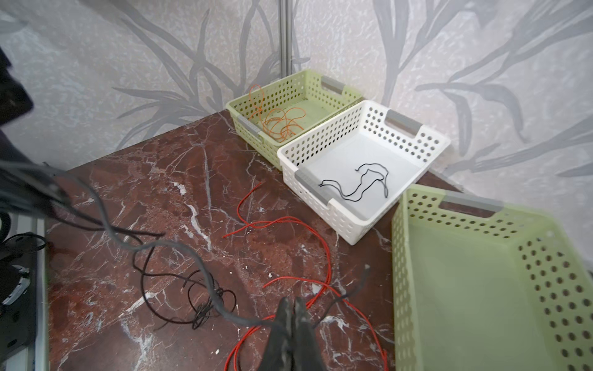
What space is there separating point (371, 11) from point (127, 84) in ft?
2.00

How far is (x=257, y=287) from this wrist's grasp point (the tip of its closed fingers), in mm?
259

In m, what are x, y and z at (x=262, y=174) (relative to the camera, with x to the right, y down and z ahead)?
(-0.061, -0.026, 0.480)

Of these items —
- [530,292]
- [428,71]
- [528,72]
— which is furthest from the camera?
[428,71]

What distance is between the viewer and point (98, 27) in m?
0.45

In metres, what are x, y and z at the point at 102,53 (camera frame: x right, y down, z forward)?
(-0.419, -0.283, 0.470)

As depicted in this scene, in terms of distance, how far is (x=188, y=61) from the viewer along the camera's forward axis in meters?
0.58

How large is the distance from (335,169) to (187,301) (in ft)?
1.20

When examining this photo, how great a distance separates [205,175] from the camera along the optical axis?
0.48m

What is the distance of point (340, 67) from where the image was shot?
60.0 centimetres

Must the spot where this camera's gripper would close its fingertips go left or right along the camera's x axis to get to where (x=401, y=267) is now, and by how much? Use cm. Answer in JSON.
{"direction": "right", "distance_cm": 16.3}

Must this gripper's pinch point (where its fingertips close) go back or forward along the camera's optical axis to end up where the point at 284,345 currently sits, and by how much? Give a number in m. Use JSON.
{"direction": "back", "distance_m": 0.028}

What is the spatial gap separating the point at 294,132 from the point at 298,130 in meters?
0.02

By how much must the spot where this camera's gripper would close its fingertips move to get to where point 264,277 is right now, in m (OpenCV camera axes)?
(-0.038, 0.087, 0.244)

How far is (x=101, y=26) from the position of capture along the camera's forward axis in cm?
44.7

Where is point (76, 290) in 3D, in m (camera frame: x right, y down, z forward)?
(-0.335, 0.153, 0.329)

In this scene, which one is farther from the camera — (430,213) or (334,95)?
(334,95)

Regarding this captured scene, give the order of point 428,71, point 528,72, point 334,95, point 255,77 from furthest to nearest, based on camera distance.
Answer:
point 255,77 → point 334,95 → point 428,71 → point 528,72

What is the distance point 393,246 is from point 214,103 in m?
0.65

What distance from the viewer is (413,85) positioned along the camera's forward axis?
0.47m

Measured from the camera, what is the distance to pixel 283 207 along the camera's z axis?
0.42 metres

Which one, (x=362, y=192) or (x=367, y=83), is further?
(x=367, y=83)

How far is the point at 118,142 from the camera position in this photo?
22.97 inches

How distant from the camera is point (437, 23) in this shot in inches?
15.46

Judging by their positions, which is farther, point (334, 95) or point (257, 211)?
point (334, 95)

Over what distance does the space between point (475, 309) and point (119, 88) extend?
32.64 inches

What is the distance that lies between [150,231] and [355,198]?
402 mm
